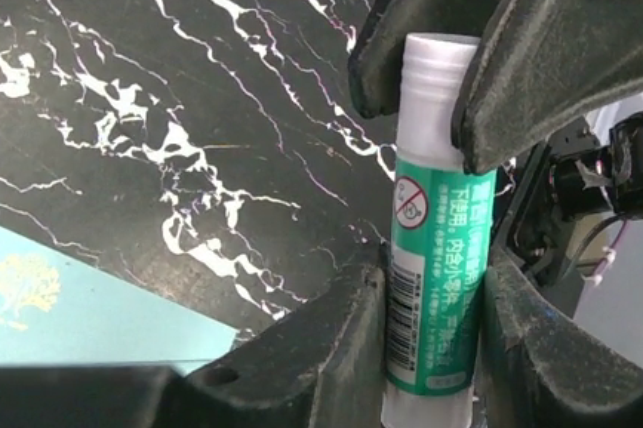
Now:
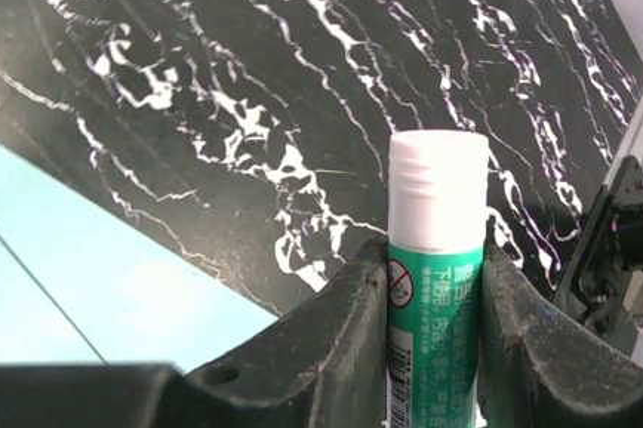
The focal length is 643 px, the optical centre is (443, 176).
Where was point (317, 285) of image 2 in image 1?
[217, 264]
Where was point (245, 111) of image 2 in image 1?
[117, 92]
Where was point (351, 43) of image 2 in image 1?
[239, 12]
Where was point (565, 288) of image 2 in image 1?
[501, 243]
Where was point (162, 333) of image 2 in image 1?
[31, 327]
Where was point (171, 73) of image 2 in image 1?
[26, 58]
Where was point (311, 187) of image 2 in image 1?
[201, 164]
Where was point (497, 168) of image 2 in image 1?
hidden
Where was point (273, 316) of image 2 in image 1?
[166, 299]
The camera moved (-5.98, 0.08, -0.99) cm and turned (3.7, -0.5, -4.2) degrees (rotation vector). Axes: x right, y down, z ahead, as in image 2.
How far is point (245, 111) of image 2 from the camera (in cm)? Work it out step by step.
In image 1: (117, 92)
Lens distortion: small
Corrected for the turn = (117, 92) rotated by (-3.7, 0.5, 4.2) degrees = (132, 111)
Parallax in x = 132 - 245 = -113 px
Pixels from centre = 132 - 443 = -311 px
Depth = (focal length × move right - pixels from centre × move ahead) / parallax = (643 × (-5.98) - (-311) × (-0.99)) / (-113) = (-3845.14 - 307.89) / (-113) = -4153.03 / (-113) = 36.8 cm
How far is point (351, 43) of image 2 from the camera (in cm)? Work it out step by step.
In image 1: (239, 12)
Lens distortion: small
Corrected for the turn = (239, 12) rotated by (-3.7, 0.5, 4.2) degrees = (259, 42)
Parallax in x = 259 - 351 = -92 px
Pixels from centre = 259 - 443 = -184 px
Depth = (focal length × move right - pixels from centre × move ahead) / parallax = (643 × (-5.98) - (-184) × (-0.99)) / (-92) = (-3845.14 - 182.16) / (-92) = -4027.3 / (-92) = 43.8 cm
